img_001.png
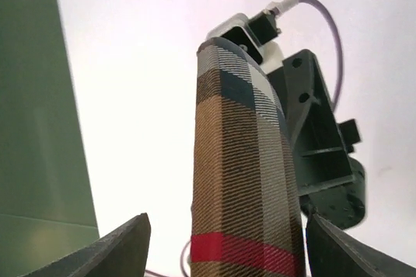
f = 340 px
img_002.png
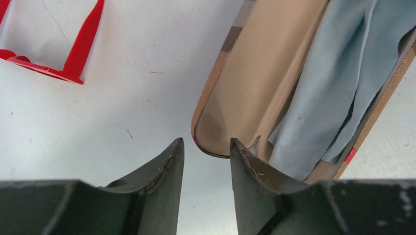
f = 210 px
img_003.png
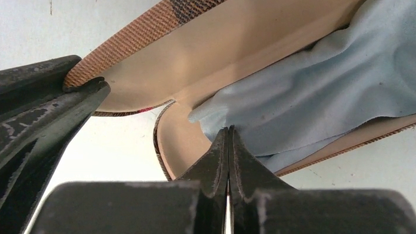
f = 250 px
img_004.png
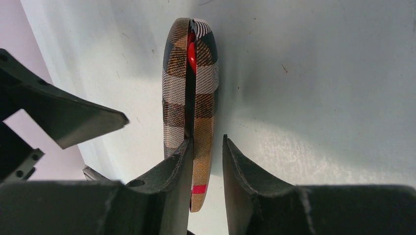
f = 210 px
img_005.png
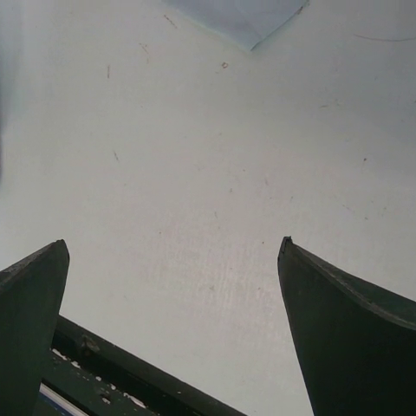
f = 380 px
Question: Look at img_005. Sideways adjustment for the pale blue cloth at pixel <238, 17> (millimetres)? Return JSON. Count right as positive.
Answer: {"right_mm": 44}

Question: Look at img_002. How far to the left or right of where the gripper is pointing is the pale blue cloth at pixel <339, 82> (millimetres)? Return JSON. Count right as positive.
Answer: {"right_mm": 94}

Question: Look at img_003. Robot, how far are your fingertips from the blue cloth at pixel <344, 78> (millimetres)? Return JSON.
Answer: {"answer_mm": 70}

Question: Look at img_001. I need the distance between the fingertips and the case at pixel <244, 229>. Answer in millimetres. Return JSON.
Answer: {"answer_mm": 46}

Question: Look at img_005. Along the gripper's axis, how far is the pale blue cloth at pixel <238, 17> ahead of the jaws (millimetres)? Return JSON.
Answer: {"answer_mm": 176}

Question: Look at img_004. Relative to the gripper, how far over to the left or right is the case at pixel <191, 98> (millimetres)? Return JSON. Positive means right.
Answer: {"right_mm": -9}

